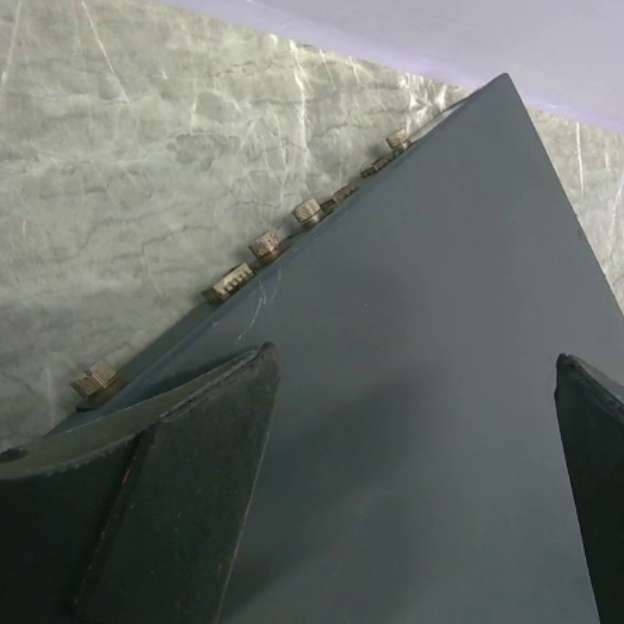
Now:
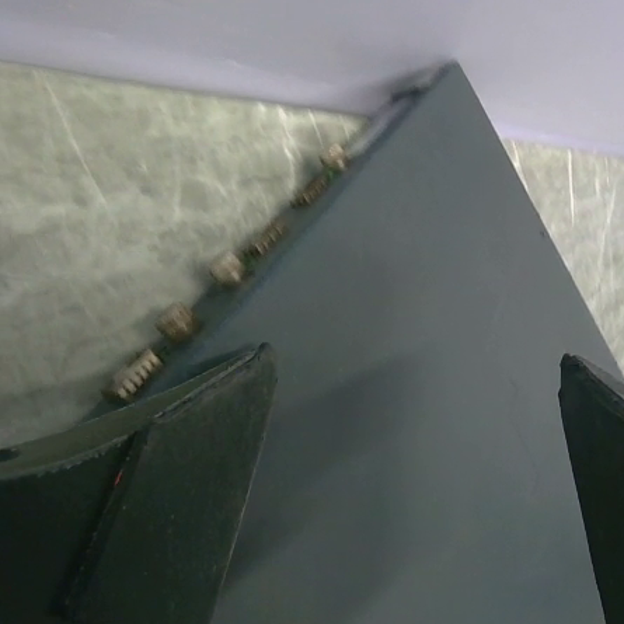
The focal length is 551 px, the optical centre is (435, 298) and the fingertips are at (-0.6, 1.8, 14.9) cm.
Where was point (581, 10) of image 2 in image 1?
out of view
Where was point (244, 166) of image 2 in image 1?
[258, 88]
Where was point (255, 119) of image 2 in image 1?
[268, 48]
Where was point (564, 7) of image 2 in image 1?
out of view
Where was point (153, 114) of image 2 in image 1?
[173, 29]
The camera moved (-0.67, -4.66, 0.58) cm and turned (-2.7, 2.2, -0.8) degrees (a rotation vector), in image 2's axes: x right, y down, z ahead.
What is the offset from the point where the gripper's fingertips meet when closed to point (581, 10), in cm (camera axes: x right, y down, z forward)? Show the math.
Match in image 1: out of view, so can't triangulate
Estimated depth ≈ 23.0 cm
Right of the camera ≈ 6.2 cm
Down from the camera ≈ -12.2 cm
From the fingertips = (right, down, depth) - fingertips = (6.2, -12.2, 23.0) - (-0.6, 1.8, 14.9) = (6.8, -14.0, 8.1) cm
Between the fingers? no
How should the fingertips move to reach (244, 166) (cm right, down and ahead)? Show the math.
Match in image 1: (258, 88)
Lens distortion: small
Corrected for the turn = (258, 88) rotated by (2.7, -2.2, 0.8) degrees = (234, 52)
Disparity in y = 52 - 166 = -114 px
Pixels from centre = 52 - 298 = -246 px
Depth = (focal length · move down - pixels from centre · move ahead) / disparity = (551 · (-4.66) - (-246) · 0.58) / (-114) = (-2567.66 - (-142.68)) / (-114) = -2424.98 / (-114) = 21.3 cm
Right of the camera = (x - centre x) · depth / focal length = (244 - 435) · 21.3 / 551 = -7.4 cm
Down from the camera = (y - centre y) · depth / focal length = (166 - 298) · 21.3 / 551 = -5.1 cm
From the fingertips = (right, down, depth) - fingertips = (-7.4, -5.1, 21.3) - (-0.6, 1.8, 14.9) = (-6.8, -6.9, 6.4) cm
Between the fingers? no
